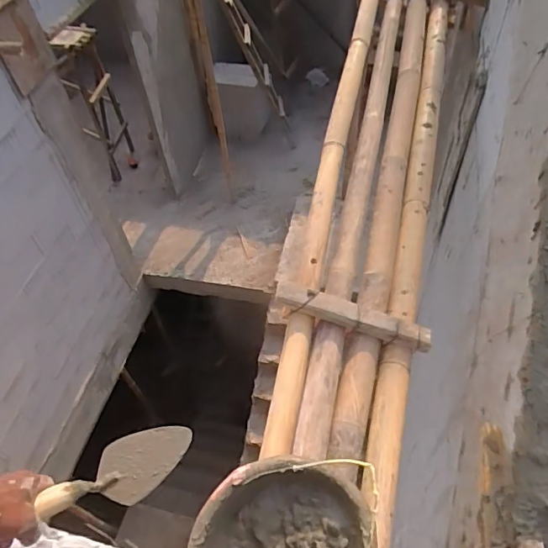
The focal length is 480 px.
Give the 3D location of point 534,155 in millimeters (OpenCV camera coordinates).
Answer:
(586, -268, 1078)

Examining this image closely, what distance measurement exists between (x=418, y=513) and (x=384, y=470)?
40.61 inches

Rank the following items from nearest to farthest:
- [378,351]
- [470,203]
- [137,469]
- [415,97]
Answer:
[137,469]
[378,351]
[415,97]
[470,203]

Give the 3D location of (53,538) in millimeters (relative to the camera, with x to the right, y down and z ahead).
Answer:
(-512, 614, 1111)

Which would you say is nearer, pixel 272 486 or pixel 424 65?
pixel 272 486

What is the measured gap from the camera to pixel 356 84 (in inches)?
68.11

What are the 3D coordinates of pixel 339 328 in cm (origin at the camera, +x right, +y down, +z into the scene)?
(16.4, 13.7, 120.7)

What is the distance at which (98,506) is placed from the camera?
205.4cm

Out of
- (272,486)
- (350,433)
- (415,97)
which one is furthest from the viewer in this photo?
(415,97)

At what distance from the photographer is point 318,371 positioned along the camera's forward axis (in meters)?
1.128

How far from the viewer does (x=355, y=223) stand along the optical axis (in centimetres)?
140.1

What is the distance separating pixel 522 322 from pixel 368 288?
0.399 m

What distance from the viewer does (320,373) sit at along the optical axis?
44.35 inches

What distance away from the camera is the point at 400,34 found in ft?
6.297

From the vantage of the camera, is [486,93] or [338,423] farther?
[486,93]

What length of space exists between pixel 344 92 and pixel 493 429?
3.829 ft

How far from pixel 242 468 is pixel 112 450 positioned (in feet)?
0.778

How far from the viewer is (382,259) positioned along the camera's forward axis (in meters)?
1.323

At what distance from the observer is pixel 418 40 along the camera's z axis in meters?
1.884

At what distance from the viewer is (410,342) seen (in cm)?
117.9

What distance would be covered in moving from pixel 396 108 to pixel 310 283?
0.876 meters

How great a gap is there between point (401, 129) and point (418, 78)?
0.924ft

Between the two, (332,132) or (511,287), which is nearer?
(511,287)
